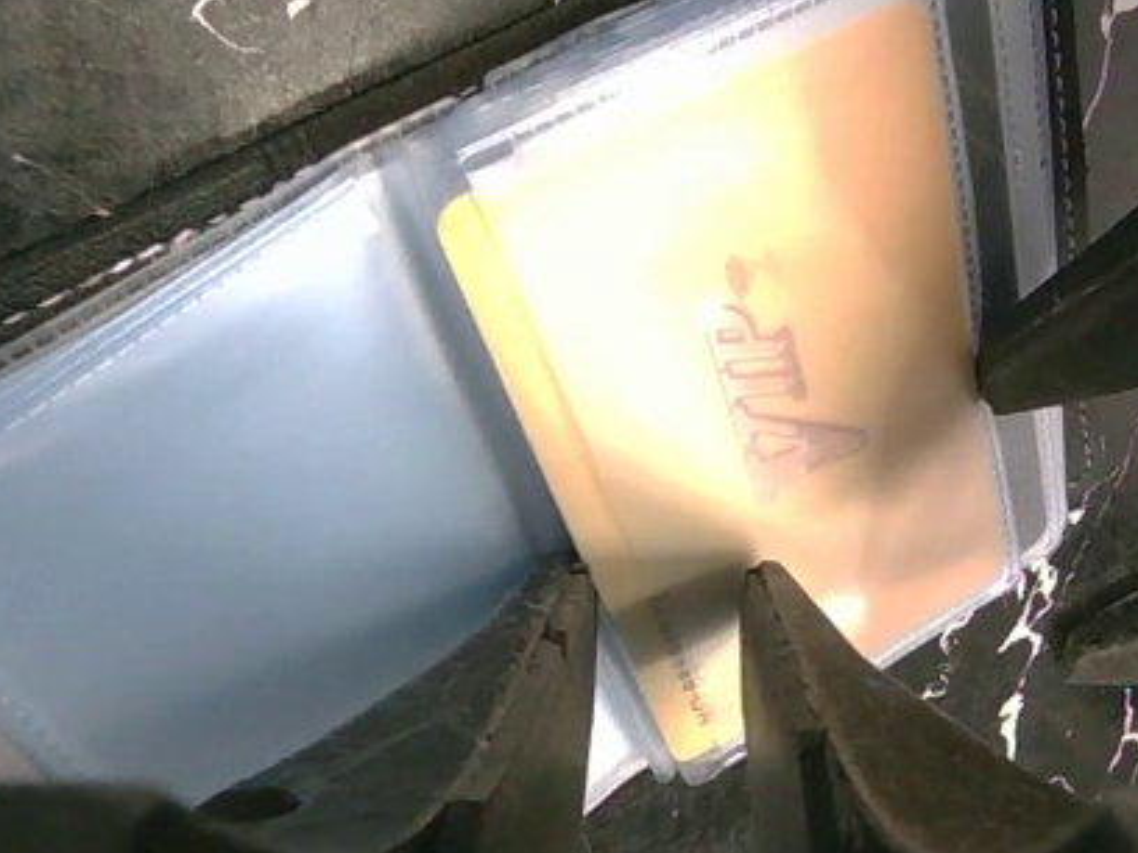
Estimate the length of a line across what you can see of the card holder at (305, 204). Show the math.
Real size ≈ 5.3 cm
Opposite edges: (313, 121), (526, 569)
Size in pixels = √((526 - 313)² + (569 - 121)²) = 496 px
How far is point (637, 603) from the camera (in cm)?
14.3
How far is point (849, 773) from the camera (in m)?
0.082
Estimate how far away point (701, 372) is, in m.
0.131
